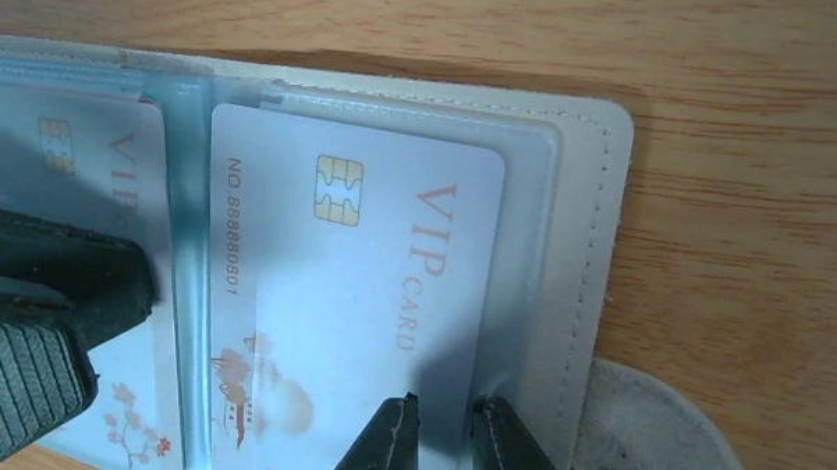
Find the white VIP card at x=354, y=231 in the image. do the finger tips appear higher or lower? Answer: Lower
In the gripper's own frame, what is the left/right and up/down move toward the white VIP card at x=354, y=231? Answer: 1.5 cm left / 3.2 cm up
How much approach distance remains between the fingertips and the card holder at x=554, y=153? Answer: Approx. 0.6 cm
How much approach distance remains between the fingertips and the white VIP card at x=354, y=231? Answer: Approx. 1.3 cm
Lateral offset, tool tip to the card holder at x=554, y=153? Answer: 1.6 cm right
